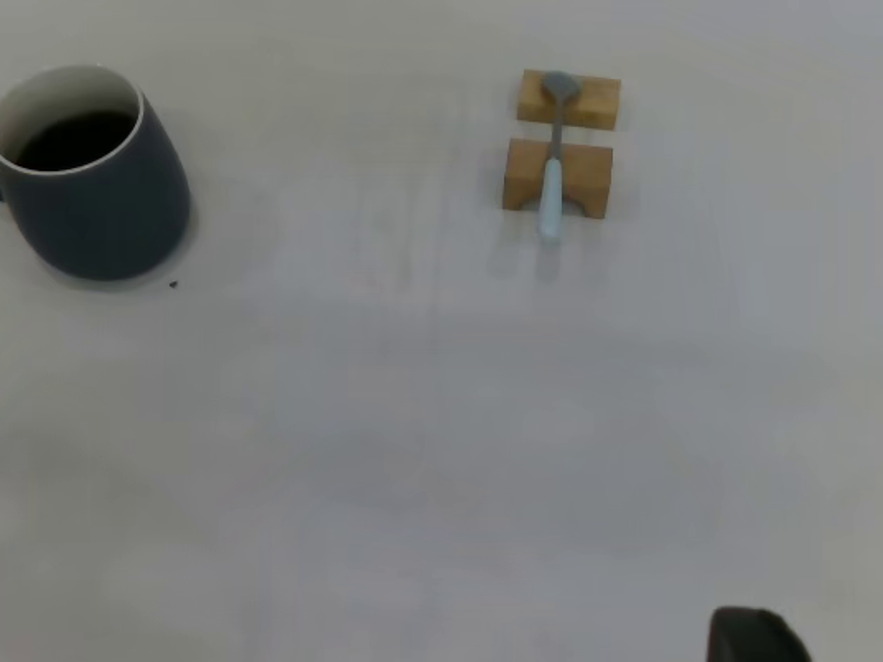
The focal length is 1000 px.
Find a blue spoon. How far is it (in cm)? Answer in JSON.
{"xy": [552, 160], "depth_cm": 56.3}
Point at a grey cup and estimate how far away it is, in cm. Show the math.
Location: (84, 173)
Edge pixels: (13, 217), (163, 131)
Size in pixels = √((163 - 13)² + (217 - 131)²) = 173 px
Actual size ≈ 8.8 cm
Distance from the camera = focal length × actual size / size in pixels = 1000 × 8.8 / 173 = 50.9 cm
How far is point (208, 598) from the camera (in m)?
0.470
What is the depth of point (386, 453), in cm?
50.8
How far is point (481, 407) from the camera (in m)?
0.522
